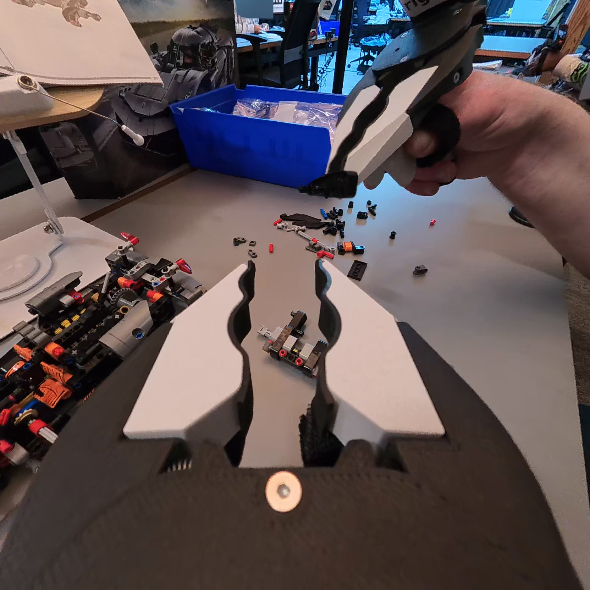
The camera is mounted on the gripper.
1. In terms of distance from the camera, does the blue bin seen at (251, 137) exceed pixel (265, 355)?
Yes
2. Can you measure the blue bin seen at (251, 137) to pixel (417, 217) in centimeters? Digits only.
28.7
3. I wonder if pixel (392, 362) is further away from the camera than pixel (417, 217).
No
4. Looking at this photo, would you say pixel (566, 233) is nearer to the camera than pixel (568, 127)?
No
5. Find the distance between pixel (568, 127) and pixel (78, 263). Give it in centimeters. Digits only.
49.5
